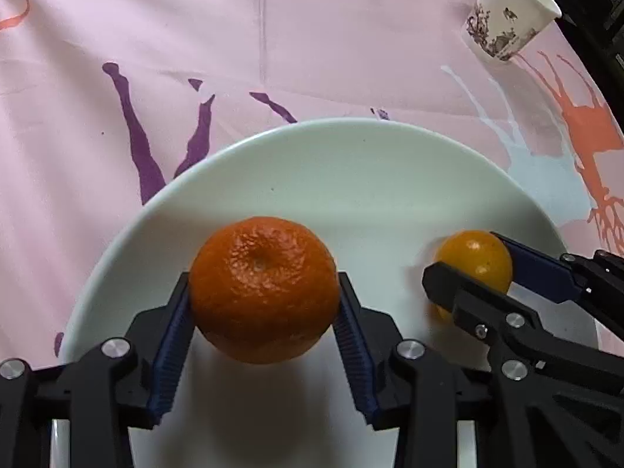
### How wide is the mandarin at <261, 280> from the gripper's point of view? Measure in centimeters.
~4.2 cm

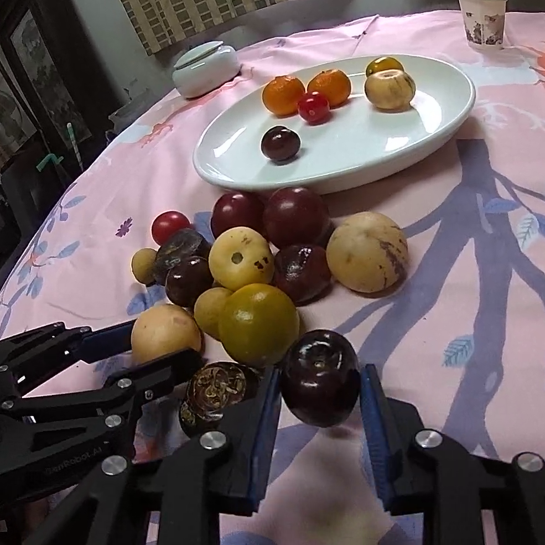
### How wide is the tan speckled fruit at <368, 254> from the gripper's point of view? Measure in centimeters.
~4.0 cm

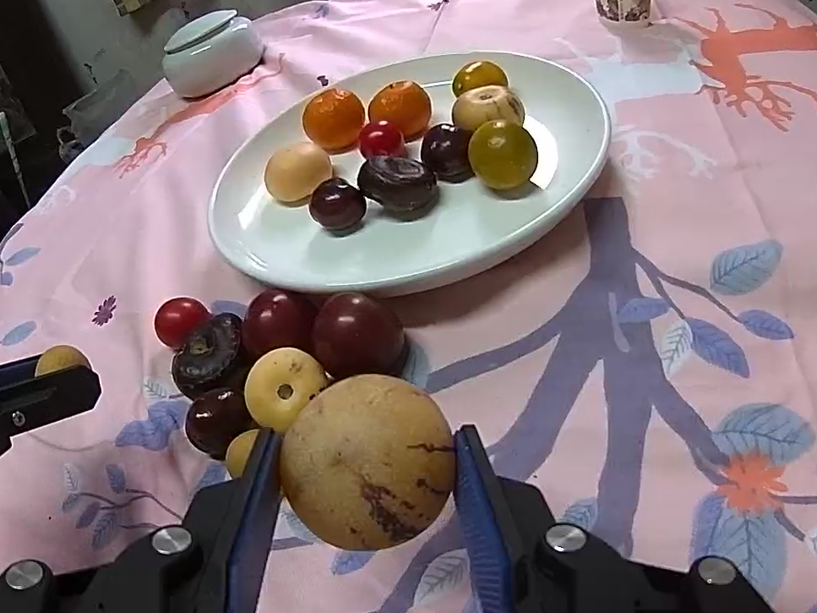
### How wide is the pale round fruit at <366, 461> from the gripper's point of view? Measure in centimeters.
~3.8 cm

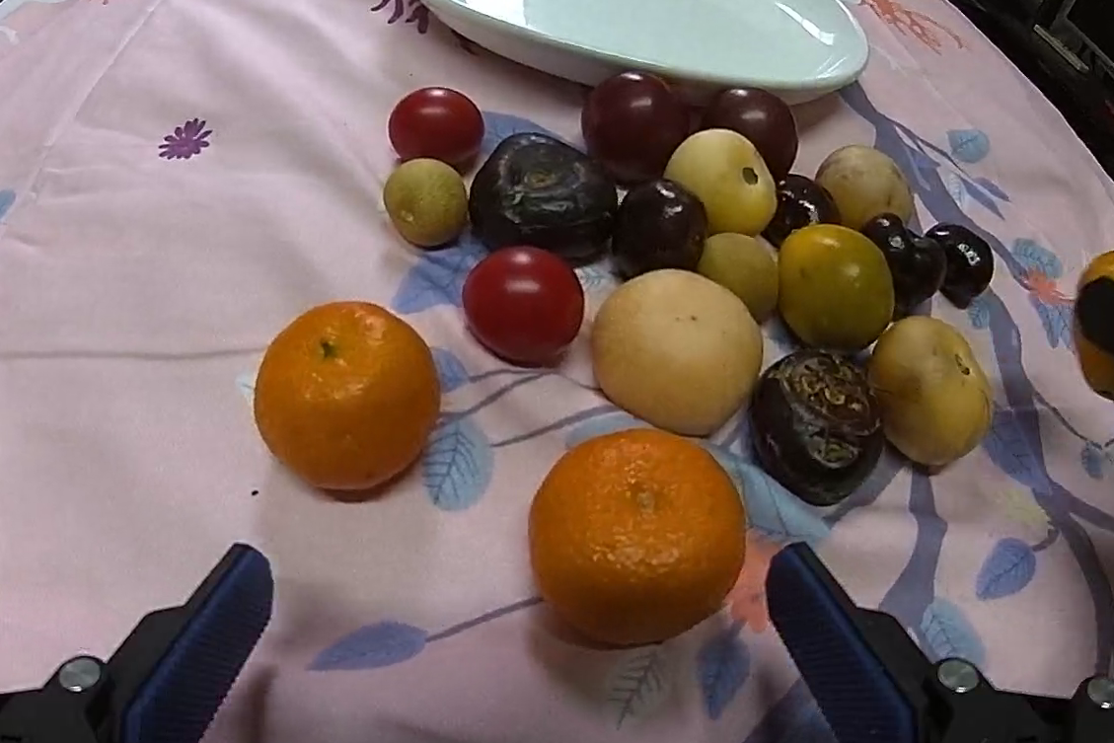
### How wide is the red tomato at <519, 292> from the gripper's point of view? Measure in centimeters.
~3.1 cm

